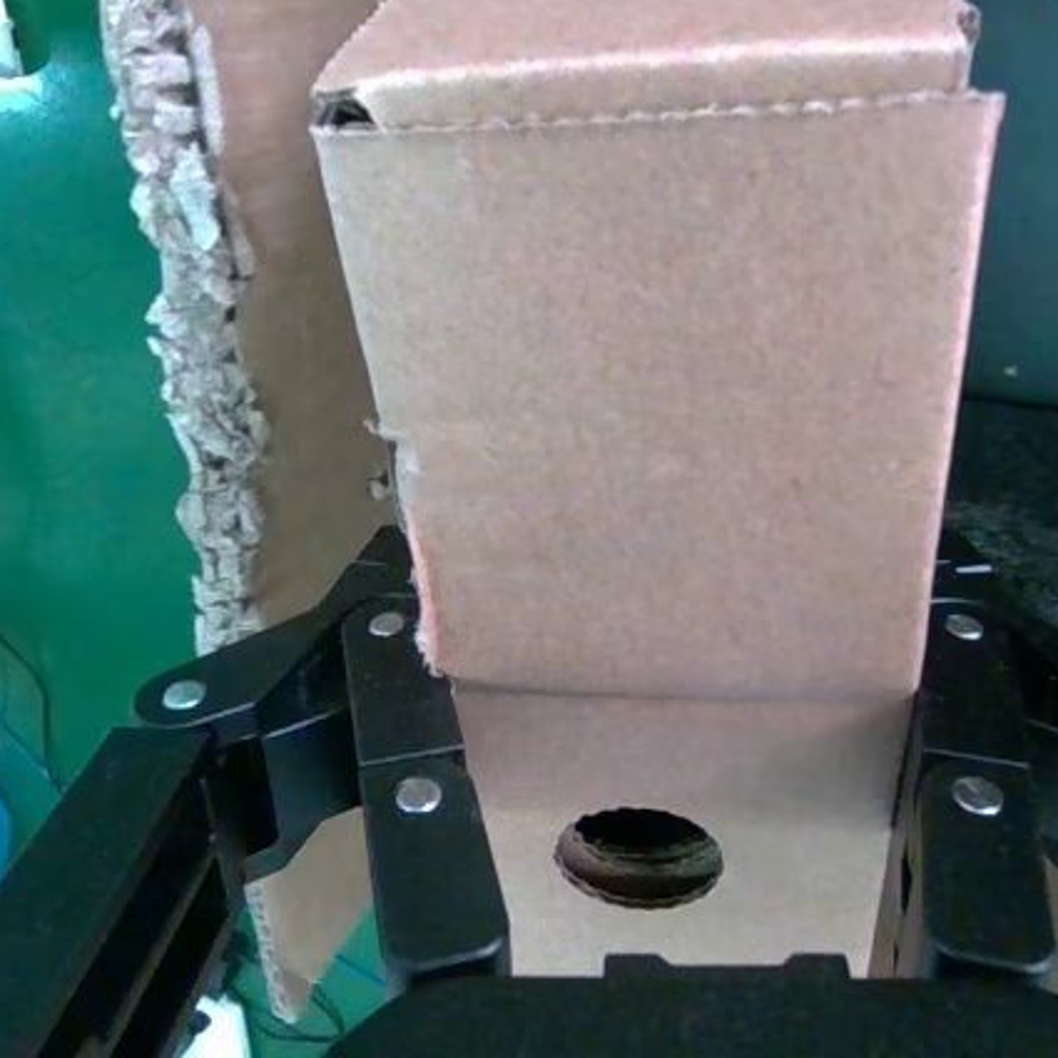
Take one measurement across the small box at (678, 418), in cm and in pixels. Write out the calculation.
True size ≈ 5.5 cm
Endpoints: (377, 418), (954, 418)
Size in pixels = 954 − 377 = 577 px
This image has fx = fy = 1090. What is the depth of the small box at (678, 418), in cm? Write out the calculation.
Depth = focal length × true size / size in pixels = 1090 × 5.5 / 577 = 10.4 cm
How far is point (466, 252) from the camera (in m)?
0.10
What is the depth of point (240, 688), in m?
0.12
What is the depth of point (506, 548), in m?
0.11
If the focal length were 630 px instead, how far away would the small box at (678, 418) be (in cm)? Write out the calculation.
Depth = focal length × true size / size in pixels = 630 × 5.5 / 577 = 6.0 cm
